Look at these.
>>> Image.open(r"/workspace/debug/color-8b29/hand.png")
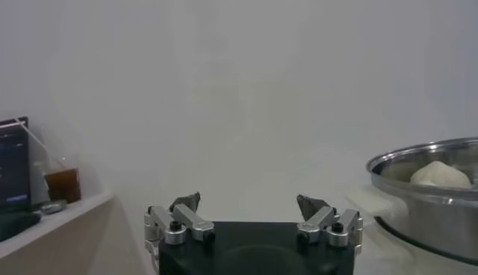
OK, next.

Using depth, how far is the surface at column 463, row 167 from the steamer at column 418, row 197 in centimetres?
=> 24.5
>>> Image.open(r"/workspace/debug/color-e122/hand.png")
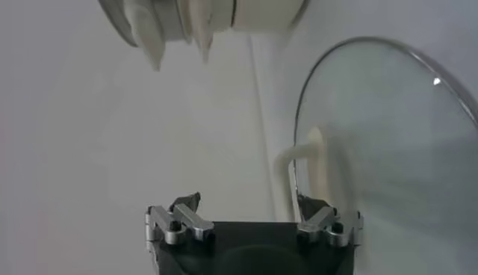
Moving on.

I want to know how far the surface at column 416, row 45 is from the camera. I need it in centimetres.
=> 16.7
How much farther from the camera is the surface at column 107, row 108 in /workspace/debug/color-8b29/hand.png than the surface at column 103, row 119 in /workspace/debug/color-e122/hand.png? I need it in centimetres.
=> 12.8
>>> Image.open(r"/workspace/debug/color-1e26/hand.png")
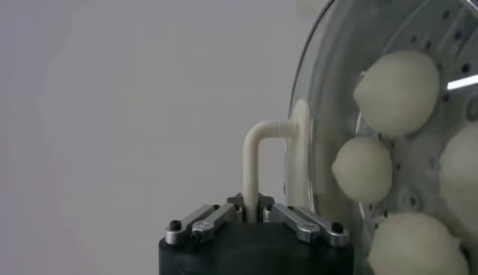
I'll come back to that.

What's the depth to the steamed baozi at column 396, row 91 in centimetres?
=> 24.5
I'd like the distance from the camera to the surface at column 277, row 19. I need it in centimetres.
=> 54.3
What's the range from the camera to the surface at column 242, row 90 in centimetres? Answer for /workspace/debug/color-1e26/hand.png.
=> 52.1
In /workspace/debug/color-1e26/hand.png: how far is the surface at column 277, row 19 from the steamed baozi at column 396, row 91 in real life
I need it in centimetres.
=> 37.7
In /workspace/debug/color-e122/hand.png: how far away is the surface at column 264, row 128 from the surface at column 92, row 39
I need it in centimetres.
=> 45.6
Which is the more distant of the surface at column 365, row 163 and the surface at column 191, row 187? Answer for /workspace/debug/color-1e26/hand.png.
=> surface at column 191, row 187
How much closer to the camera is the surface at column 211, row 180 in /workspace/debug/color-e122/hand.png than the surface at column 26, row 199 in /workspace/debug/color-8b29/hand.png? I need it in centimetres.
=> 9.6
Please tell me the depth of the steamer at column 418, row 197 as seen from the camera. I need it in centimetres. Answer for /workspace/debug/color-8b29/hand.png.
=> 26.1
